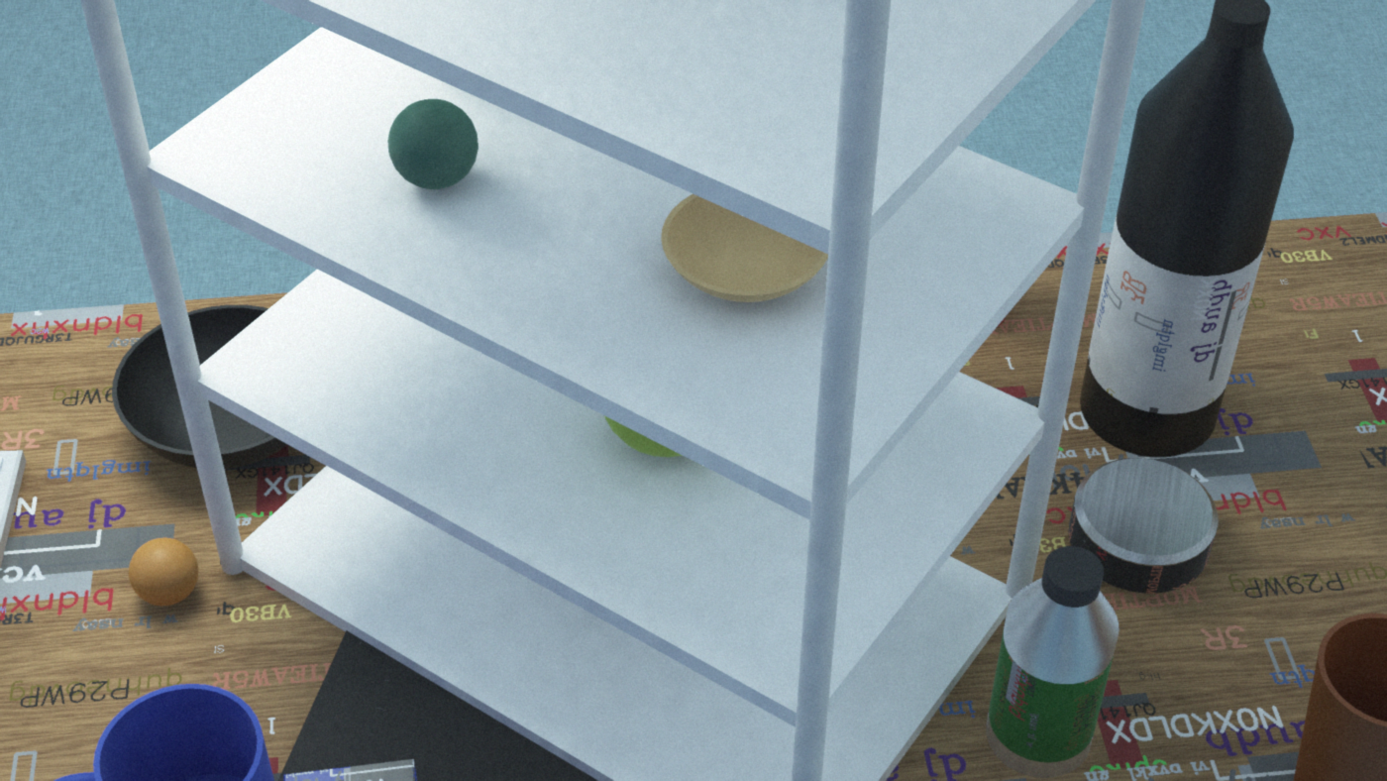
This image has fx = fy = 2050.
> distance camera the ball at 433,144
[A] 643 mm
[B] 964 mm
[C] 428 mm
B
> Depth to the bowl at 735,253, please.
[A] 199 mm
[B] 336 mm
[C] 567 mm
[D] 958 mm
D
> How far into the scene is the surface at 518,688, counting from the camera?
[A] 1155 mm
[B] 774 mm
A
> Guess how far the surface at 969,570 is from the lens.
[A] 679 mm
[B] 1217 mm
B
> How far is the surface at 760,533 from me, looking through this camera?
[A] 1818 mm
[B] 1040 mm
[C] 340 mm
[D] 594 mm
B
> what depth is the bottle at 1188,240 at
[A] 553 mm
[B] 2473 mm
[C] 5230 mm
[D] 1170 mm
D
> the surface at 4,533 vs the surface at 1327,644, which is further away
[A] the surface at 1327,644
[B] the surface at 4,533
B
